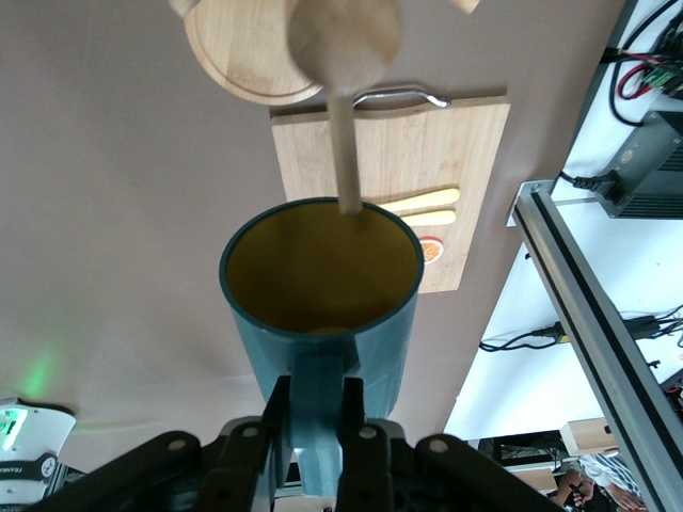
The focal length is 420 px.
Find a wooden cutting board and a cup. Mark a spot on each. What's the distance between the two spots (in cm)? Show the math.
Wooden cutting board: pixel (425, 148), depth ≈ 44.0 cm
Cup: pixel (318, 282), depth ≈ 21.7 cm
Offset across the image ≈ 16.4 cm
Depth offset = 44.0 − 21.7 = 22.3 cm
Straight-line distance = √(offset across the image² + depth offset²) = √(16.4² + 22.3²) = 27.7 cm
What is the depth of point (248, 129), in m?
0.424
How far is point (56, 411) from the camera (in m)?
0.937
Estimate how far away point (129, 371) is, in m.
0.823
